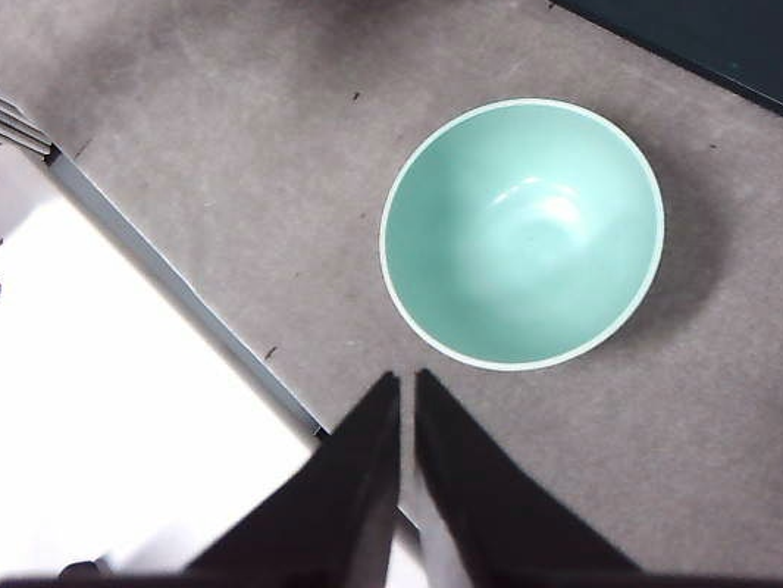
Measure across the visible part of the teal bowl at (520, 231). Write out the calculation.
Actual size ≈ 12.3 cm
Edges: (381, 234), (663, 234)
Size in pixels = 663 - 381 = 282 px
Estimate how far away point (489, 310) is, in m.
0.32
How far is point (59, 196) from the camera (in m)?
0.46
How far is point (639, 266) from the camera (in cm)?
27.8
